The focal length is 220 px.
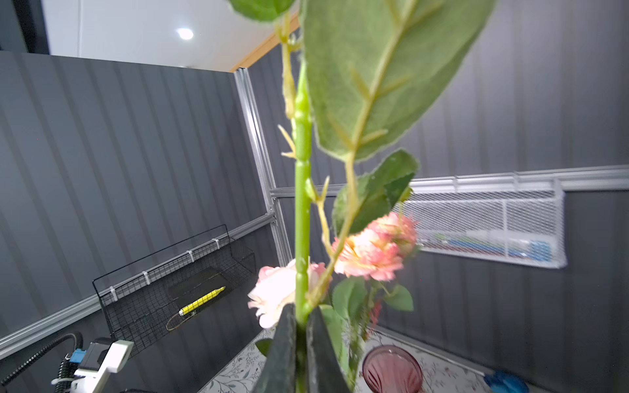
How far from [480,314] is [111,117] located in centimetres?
107.3

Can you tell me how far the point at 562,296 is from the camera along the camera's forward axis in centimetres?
44.1

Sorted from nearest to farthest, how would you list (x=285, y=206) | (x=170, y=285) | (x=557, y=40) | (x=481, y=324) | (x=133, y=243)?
1. (x=557, y=40)
2. (x=481, y=324)
3. (x=133, y=243)
4. (x=170, y=285)
5. (x=285, y=206)

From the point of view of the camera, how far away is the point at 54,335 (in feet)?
1.639

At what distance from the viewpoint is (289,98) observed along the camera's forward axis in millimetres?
75

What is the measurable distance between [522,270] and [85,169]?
3.424 ft

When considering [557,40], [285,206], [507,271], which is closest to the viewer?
[557,40]

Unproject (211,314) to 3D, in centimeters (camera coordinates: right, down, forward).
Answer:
(-31.9, 40.4, 77.2)

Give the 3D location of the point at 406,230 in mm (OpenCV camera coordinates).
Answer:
(128, 45, 270)

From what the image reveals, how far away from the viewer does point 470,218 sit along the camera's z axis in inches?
18.14

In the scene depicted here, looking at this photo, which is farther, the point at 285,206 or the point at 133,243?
the point at 285,206

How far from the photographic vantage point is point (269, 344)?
295 millimetres

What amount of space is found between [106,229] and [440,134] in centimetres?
86.0

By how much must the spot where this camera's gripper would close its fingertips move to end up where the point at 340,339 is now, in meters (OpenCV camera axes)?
(0.039, 0.090, 0.129)

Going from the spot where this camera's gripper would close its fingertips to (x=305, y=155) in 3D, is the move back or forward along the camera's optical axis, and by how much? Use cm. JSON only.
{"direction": "back", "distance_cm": 2.2}

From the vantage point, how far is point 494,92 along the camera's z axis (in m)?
0.423

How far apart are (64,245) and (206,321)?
0.446 m

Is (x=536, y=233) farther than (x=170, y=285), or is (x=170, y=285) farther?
(x=170, y=285)

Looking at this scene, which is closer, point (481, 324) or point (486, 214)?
point (486, 214)

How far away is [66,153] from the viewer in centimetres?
53.1

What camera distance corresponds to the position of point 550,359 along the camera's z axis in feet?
1.578

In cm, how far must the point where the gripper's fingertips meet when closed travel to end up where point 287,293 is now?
15.4

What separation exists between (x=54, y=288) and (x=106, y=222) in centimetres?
16.2

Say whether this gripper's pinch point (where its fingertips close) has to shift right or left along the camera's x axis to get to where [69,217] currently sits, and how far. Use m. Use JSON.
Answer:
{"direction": "left", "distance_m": 0.561}

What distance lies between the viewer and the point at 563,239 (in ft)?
1.140

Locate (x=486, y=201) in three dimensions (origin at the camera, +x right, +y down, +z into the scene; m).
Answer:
(0.370, 0.018, 0.440)

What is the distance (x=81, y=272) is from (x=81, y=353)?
337mm
